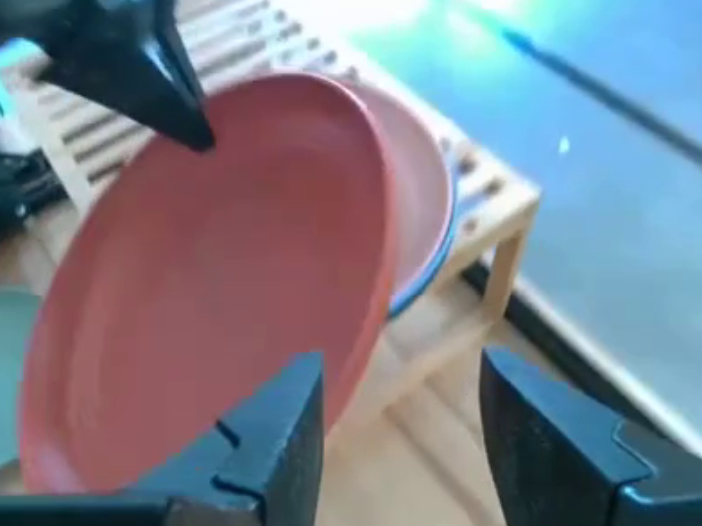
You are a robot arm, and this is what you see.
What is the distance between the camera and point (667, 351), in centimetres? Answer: 142.9 centimetres
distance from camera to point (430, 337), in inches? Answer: 20.4 inches
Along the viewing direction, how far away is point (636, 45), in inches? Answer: 84.1 inches
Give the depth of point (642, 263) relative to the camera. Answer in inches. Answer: 62.2 inches
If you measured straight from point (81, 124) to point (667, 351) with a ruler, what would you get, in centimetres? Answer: 143.0 centimetres
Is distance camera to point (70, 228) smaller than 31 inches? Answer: yes
